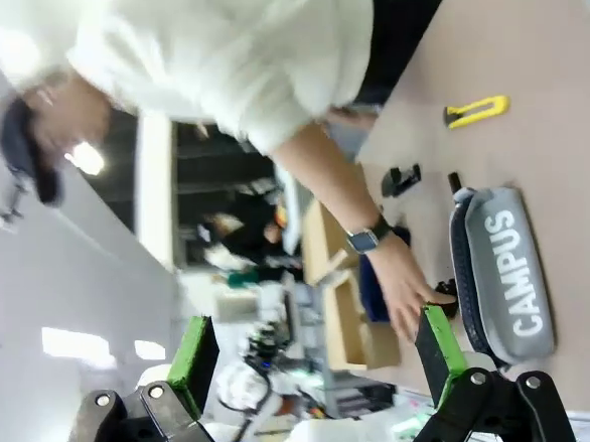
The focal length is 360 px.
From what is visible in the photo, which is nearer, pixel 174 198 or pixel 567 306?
pixel 567 306

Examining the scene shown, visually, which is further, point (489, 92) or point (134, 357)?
point (134, 357)

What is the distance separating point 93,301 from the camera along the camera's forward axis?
2871 mm

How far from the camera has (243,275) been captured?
5.022 metres

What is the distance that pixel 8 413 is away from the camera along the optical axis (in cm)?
134.9

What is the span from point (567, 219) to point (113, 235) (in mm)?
3991

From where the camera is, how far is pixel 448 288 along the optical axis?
1.812 feet

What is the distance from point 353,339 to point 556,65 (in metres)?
0.841

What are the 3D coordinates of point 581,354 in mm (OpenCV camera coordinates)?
(306, 141, 286)

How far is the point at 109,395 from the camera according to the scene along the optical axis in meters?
0.090

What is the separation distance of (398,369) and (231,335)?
5.210 meters

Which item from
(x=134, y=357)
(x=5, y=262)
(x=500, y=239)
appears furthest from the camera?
(x=134, y=357)

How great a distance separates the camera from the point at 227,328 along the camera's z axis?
18.583ft

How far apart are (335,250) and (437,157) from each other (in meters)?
0.529

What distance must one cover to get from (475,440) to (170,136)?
6445mm

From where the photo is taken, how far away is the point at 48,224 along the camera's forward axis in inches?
88.94

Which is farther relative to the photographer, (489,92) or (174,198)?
(174,198)

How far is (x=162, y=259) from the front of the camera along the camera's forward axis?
570.6 cm

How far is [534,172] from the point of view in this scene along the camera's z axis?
1.180ft

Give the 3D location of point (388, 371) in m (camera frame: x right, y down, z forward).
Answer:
(0.234, 0.376, 0.848)

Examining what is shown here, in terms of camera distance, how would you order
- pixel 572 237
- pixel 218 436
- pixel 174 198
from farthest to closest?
pixel 174 198 > pixel 218 436 > pixel 572 237

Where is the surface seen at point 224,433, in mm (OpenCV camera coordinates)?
(-230, 686, 1032)

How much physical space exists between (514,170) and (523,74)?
12.0 cm
